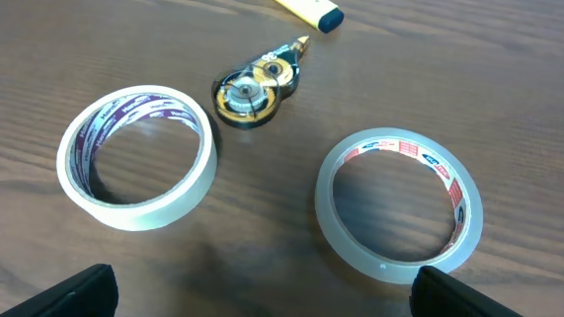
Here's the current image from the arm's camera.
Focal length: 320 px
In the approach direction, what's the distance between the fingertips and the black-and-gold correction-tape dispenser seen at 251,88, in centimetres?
15.2 centimeters.
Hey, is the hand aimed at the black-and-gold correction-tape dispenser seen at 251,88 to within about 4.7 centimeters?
Yes.
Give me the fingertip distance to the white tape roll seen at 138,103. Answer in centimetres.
16.3 centimeters.
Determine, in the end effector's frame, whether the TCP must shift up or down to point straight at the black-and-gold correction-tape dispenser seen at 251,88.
Up.
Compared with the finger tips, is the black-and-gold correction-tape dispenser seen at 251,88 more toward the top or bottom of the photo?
Top.
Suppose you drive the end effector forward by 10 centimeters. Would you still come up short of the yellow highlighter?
Yes.
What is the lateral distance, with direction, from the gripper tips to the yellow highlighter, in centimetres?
Right: 3.6 centimeters.
